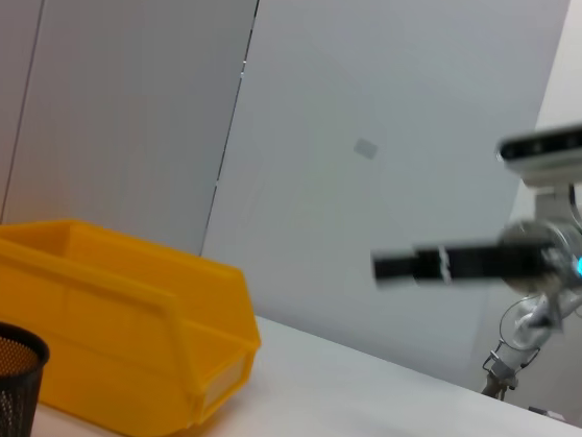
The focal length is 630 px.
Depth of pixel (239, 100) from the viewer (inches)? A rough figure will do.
I'd say 35 inches.
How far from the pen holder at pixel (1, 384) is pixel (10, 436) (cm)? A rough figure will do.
Around 3 centimetres, point to point.
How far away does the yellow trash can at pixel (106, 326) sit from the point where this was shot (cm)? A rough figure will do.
Around 46 centimetres.
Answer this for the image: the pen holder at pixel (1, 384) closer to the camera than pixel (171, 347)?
Yes.
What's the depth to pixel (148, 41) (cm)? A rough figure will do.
Around 65 centimetres.
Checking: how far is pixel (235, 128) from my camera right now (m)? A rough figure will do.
Pixel (235, 128) sits about 0.89 metres away.
